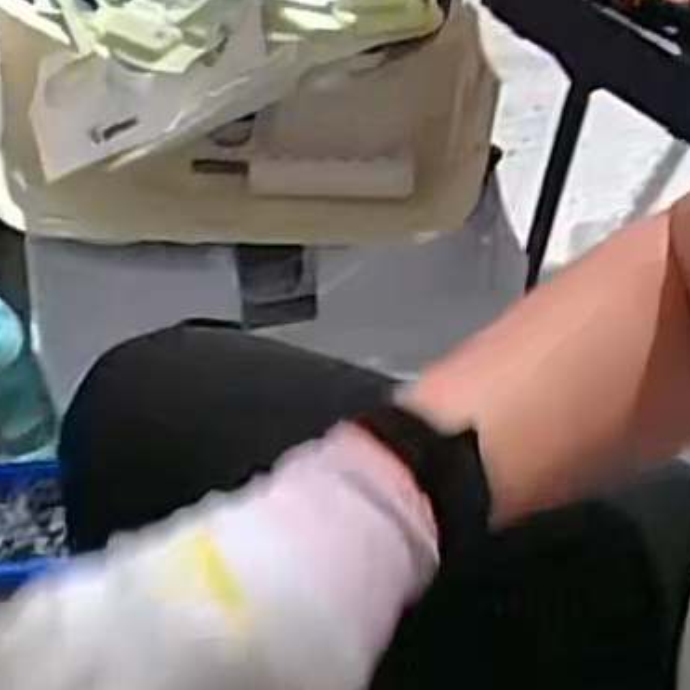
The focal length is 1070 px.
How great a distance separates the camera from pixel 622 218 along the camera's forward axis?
1317 mm

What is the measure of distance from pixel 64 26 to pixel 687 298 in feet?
2.46

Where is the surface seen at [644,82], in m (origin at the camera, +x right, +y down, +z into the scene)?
(0.213, -0.186, 0.739)

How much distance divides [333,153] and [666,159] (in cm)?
46.8

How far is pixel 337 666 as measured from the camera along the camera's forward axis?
33.2cm

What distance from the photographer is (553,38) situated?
768mm

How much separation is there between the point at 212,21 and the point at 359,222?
0.25m

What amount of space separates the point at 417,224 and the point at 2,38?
1.402 ft

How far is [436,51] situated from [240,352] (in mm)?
590

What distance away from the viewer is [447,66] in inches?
40.49

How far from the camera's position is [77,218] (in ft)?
3.33

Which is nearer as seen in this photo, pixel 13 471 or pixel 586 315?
pixel 586 315

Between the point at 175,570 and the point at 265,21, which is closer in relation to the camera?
the point at 175,570

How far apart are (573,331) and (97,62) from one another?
66.2 cm

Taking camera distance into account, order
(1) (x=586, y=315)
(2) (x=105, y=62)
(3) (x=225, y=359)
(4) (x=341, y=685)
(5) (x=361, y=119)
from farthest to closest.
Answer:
(5) (x=361, y=119) → (2) (x=105, y=62) → (3) (x=225, y=359) → (1) (x=586, y=315) → (4) (x=341, y=685)

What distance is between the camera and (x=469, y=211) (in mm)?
1072

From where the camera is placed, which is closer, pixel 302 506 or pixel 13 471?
pixel 302 506

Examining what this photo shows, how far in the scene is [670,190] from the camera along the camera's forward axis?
134.3cm

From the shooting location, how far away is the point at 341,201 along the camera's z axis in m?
1.08

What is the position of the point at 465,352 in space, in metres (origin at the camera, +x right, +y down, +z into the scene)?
(0.046, 0.003, 0.411)

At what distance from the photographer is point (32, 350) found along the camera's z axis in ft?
3.17

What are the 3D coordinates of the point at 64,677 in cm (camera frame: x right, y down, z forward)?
(-7.7, 9.1, 31.3)

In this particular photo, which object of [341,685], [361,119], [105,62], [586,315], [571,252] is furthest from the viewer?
[571,252]
